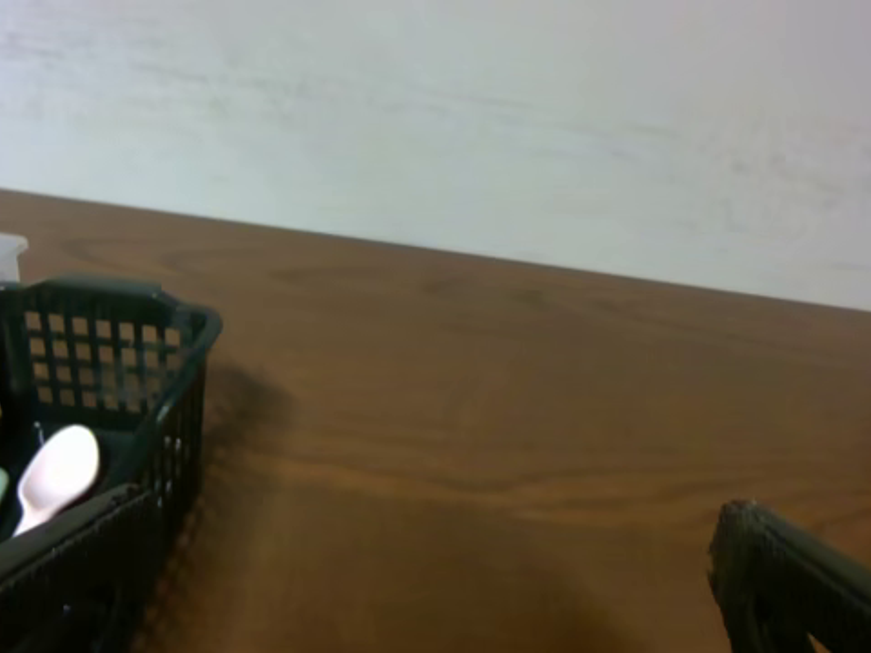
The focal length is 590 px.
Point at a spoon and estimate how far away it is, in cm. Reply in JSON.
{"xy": [58, 476], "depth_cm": 28.9}
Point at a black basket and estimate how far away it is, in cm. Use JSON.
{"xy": [22, 456], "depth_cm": 30.6}
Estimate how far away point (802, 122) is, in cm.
53.0
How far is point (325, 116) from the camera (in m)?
0.533
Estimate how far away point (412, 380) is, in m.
0.419
